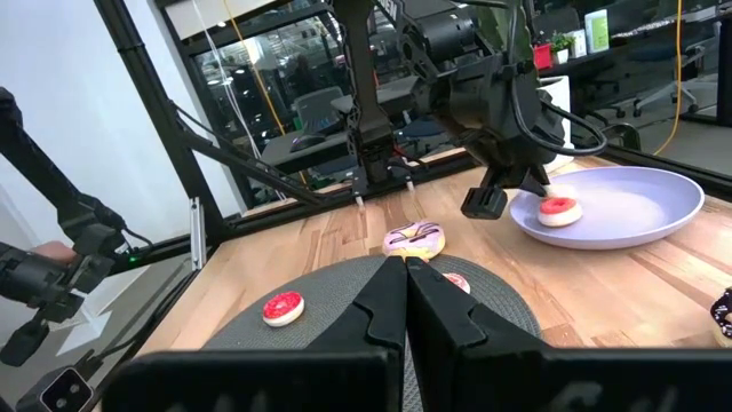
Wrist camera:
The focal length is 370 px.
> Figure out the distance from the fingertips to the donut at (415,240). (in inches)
I estimate 14.4 inches.
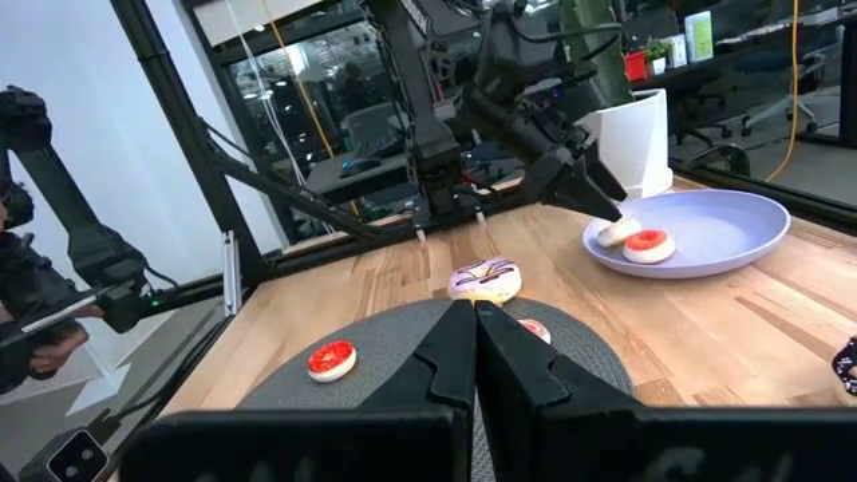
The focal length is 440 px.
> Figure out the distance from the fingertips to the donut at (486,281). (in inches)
I estimate 14.4 inches.
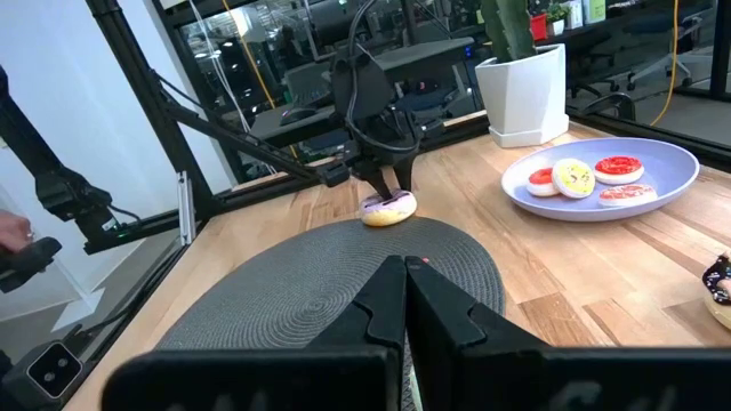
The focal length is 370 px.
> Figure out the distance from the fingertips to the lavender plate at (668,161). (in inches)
I estimate 17.6 inches.
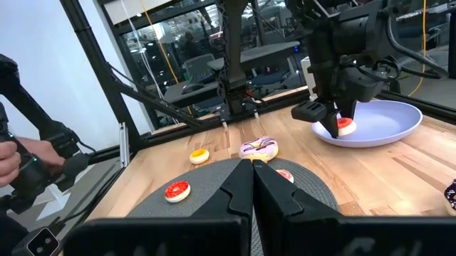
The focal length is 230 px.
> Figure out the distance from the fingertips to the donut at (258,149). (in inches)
I estimate 14.4 inches.
